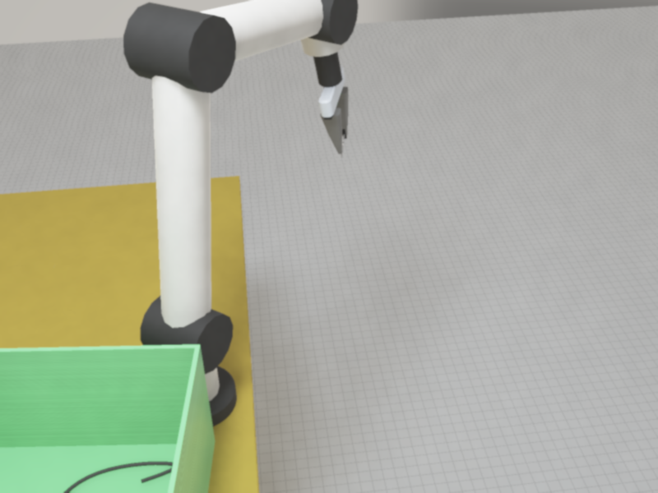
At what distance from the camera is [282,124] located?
12.841ft

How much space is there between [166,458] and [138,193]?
0.861m

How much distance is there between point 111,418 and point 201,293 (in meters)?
0.260

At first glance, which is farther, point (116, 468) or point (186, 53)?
point (116, 468)

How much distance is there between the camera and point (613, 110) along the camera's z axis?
398.6 centimetres

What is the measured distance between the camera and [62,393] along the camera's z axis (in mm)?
1199

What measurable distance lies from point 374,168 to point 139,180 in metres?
1.080

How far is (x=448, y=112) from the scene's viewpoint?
3.993 metres

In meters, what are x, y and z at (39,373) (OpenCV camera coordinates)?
(-0.445, 0.195, 1.173)

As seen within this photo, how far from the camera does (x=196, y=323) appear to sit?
1199 millimetres

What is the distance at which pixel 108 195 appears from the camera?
1.926 m

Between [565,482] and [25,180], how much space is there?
2647 millimetres

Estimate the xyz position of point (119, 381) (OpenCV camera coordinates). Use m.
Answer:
(-0.325, 0.210, 1.185)

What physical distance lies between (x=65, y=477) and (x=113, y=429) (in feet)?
0.336

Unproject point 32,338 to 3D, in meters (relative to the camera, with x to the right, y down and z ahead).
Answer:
(-0.581, 0.180, 1.495)

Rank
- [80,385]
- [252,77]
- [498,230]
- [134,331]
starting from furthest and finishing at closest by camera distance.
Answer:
[252,77] → [498,230] → [134,331] → [80,385]

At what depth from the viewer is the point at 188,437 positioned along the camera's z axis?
1045 mm

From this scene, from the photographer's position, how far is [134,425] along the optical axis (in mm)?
1244

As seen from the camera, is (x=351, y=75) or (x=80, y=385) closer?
(x=80, y=385)

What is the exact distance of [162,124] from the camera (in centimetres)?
105.5

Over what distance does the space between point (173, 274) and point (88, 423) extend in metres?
0.300

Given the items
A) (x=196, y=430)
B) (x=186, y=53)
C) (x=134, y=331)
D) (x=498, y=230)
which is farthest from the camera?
(x=498, y=230)

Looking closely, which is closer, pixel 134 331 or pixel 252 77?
pixel 134 331
